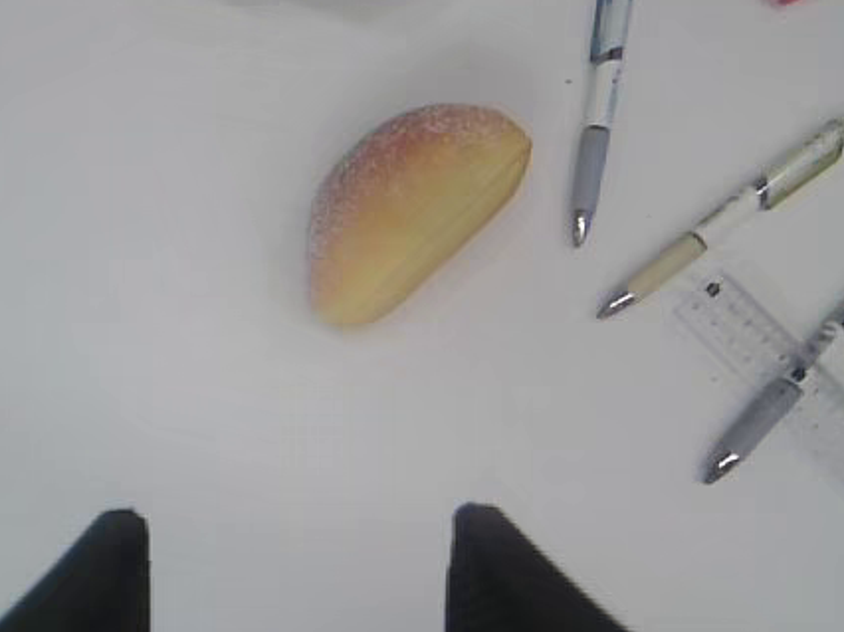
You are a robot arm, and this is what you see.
### To the gripper's fingertips, which is closer: the bread at (x=440, y=167) or the pen at (x=819, y=155)?
the bread

### Seen in this image, does the gripper lie left or right of the ruler at (x=831, y=424)?
left

### with the pen at (x=819, y=155) as reference, is the ruler at (x=831, y=424) up or down in the image
down

